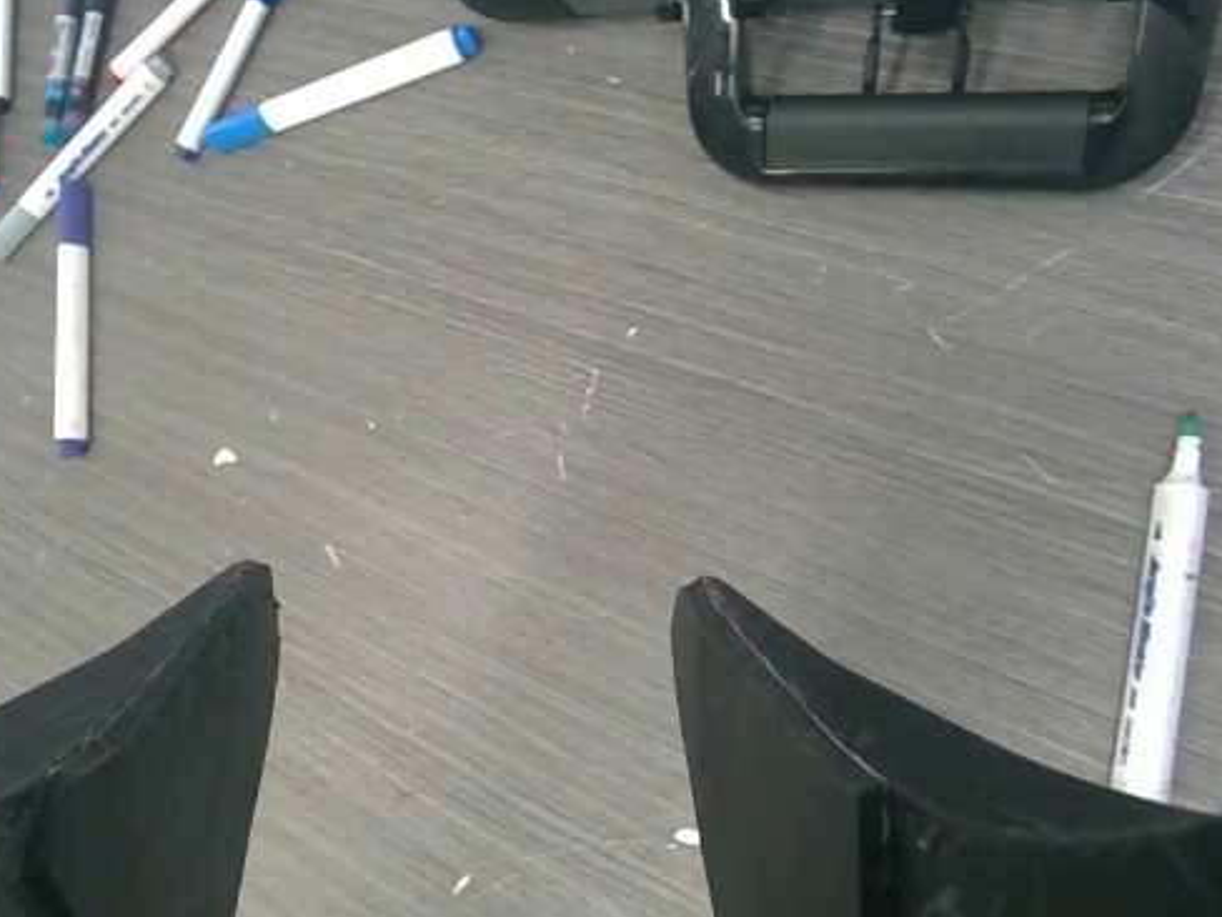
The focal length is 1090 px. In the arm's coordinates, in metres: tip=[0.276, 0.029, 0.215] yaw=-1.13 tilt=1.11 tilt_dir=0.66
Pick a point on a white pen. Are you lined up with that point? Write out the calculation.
White pen: at (148, 81)
Going straight down, the gripper lands at: (749, 640)
Offset right in the picture ~ -0.239 m
Offset up in the picture ~ 0.239 m
Picture right, in the arm's axes = (cos(yaw), sin(yaw)) = (cos(-1.13), sin(-1.13)) = (0.427, -0.904)
Picture up, in the arm's axes = (-sin(yaw), cos(yaw)) = (0.904, 0.427)
Move = offset right * picture right + offset up * picture up = -0.239 * (0.427, -0.904) + 0.239 * (0.904, 0.427) = (0.114, 0.318) m
Goal = tip + move = (0.276, 0.029) + (0.114, 0.318) = (0.390, 0.347) m
Distance to move = sqrt(0.114**2 + 0.318**2) = 0.338 m
Lined up (within 0.02 m)? 0.338 >= 0.02, so no
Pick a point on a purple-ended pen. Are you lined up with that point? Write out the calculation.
Purple-ended pen: at (73, 206)
Going straight down, the gripper lands at: (749, 640)
Offset right in the picture ~ -0.280 m
Offset up in the picture ~ 0.191 m
Picture right, in the arm's axes = (cos(yaw), sin(yaw)) = (cos(-1.13), sin(-1.13)) = (0.427, -0.904)
Picture up, in the arm's axes = (-sin(yaw), cos(yaw)) = (0.904, 0.427)
Move = offset right * picture right + offset up * picture up = -0.280 * (0.427, -0.904) + 0.191 * (0.904, 0.427) = (0.053, 0.335) m
Goal = tip + move = (0.276, 0.029) + (0.053, 0.335) = (0.329, 0.364) m
Distance to move = sqrt(0.053**2 + 0.335**2) = 0.339 m
Lined up (within 0.02 m)? 0.339 >= 0.02, so no
